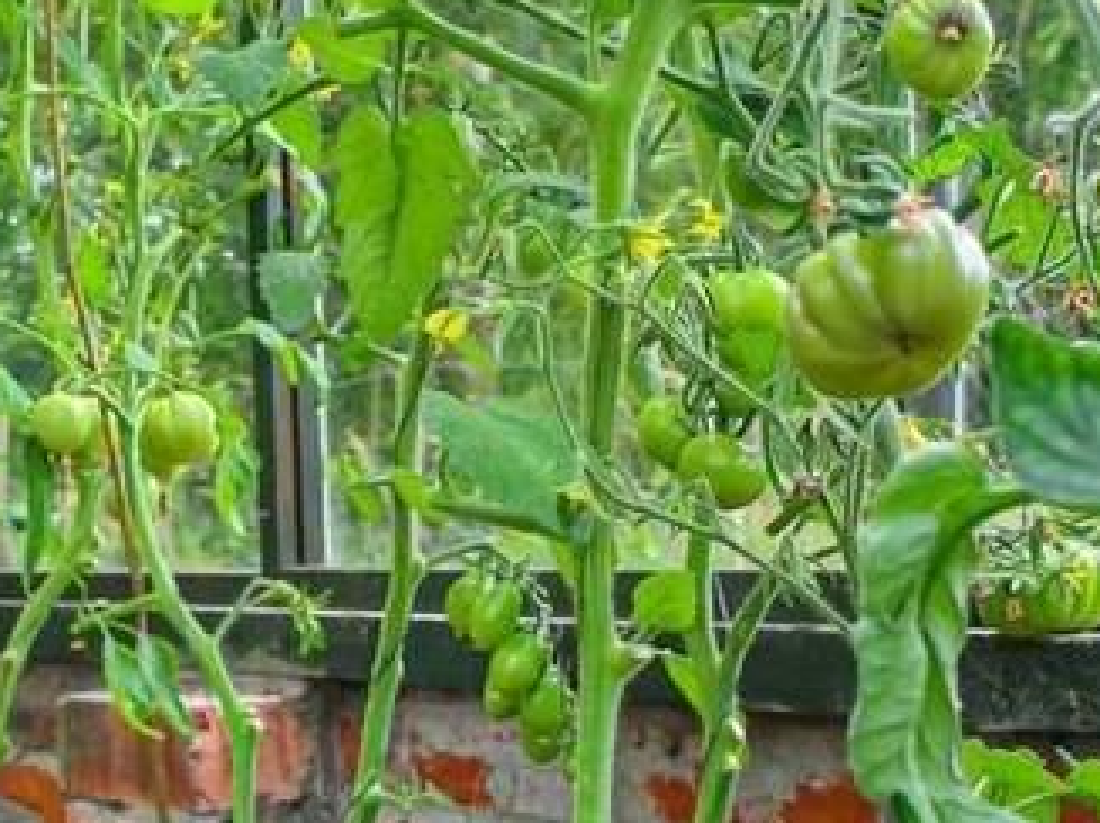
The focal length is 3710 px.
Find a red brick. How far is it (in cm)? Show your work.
Pixel: (183, 760)
Opposite edges: (62, 753), (312, 750)
Apparent size = √((312 - 62)² + (753 - 750)²) = 250 px
Real size ≈ 17.0 cm
Depth = focal length · real size / apparent size = 3710 · 17.0 / 250 = 252.3 cm
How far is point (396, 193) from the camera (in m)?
1.625
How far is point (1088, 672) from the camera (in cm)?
192.7
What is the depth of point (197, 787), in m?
2.509
